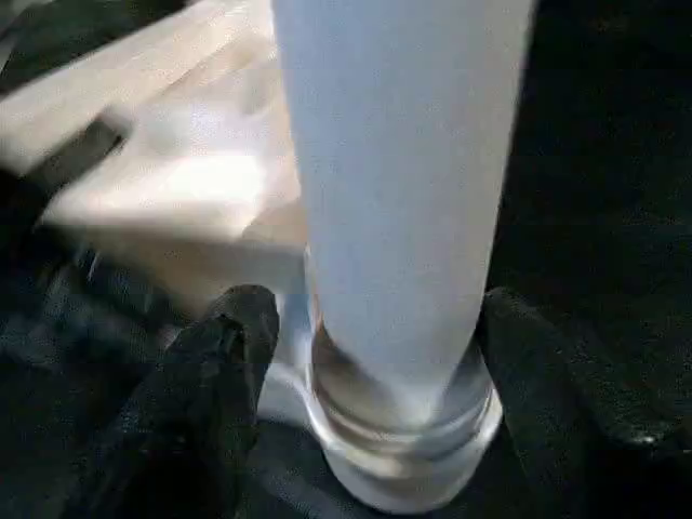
Question: Report the depth value at the spot at pixel <301, 453>.
Answer: 0.164 m

Question: Out of the spot at pixel <331, 501> and the spot at pixel <93, 429>, which is closer in?
Answer: The spot at pixel <331, 501>

Question: Estimate depth: the spot at pixel <492, 504>.
Answer: 0.142 m

Question: Based on this photo, what's the distance between the spot at pixel <492, 504> and the spot at pixel <301, 453>?
Answer: 0.070 m

